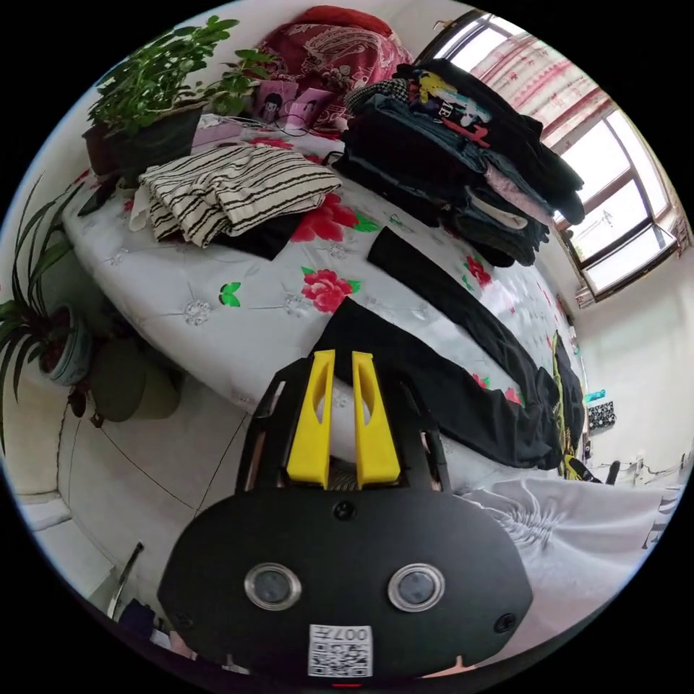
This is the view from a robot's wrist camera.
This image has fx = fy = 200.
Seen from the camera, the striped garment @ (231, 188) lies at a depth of 6.2 inches.
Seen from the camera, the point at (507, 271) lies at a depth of 23.6 inches.
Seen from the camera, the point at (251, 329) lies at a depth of 7.2 inches.
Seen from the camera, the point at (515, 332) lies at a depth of 17.7 inches.
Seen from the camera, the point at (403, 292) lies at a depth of 11.5 inches.
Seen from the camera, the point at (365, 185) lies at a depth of 14.3 inches.
